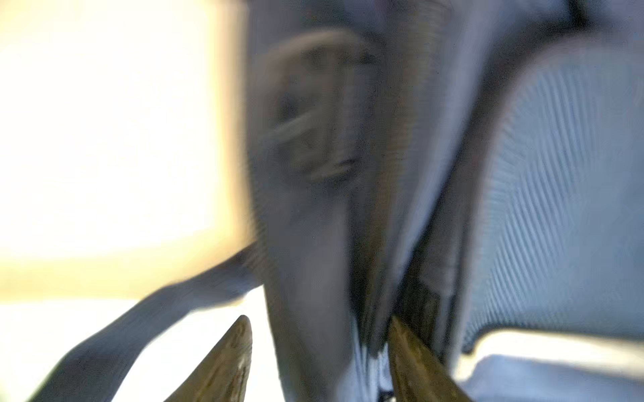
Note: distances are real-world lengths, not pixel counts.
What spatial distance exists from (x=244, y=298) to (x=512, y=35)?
0.423 ft

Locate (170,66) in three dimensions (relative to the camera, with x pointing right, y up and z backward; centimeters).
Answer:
(-4.8, 4.0, -7.1)

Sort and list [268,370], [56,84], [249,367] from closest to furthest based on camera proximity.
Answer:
[56,84] < [249,367] < [268,370]

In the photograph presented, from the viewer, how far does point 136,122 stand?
2.85 inches

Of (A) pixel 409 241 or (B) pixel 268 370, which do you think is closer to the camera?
(A) pixel 409 241

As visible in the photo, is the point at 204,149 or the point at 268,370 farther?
the point at 268,370

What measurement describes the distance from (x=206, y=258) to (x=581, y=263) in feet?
0.50

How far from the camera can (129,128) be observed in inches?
2.84

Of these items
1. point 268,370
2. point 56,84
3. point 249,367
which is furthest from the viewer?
point 268,370

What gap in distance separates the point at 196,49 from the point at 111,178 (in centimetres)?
4.9

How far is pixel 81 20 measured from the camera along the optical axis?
0.06 m

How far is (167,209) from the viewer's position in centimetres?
8.4

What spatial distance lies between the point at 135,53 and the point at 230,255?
7.2 centimetres

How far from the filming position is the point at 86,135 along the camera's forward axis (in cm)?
6.9

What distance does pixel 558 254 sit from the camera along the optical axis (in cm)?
8.6

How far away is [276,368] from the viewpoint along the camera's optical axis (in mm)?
111

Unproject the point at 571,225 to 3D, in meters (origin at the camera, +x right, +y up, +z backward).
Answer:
(0.093, -0.009, -0.084)

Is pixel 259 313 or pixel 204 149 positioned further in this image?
pixel 259 313

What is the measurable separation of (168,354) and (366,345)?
0.09 m

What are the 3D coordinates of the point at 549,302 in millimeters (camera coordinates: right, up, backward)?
(93, -39, -91)

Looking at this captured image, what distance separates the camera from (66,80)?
6.4 centimetres

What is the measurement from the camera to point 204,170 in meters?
0.08

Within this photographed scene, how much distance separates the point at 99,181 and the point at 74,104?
0.02 metres
